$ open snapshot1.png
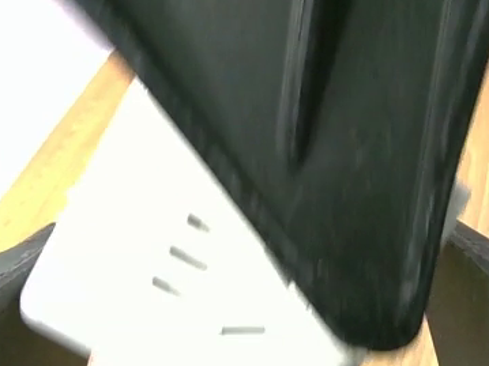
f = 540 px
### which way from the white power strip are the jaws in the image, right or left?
Right.

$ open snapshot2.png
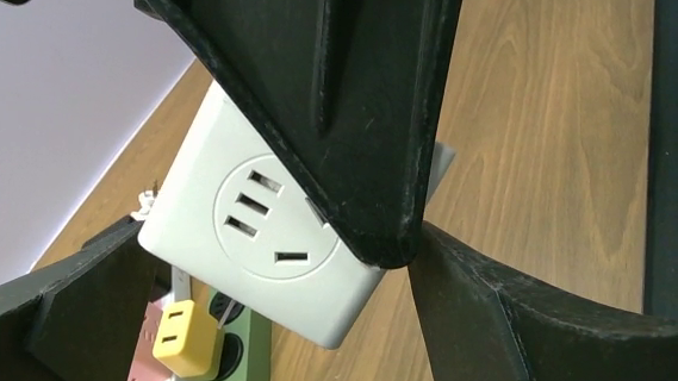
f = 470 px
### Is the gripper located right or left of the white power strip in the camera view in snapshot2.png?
Right.

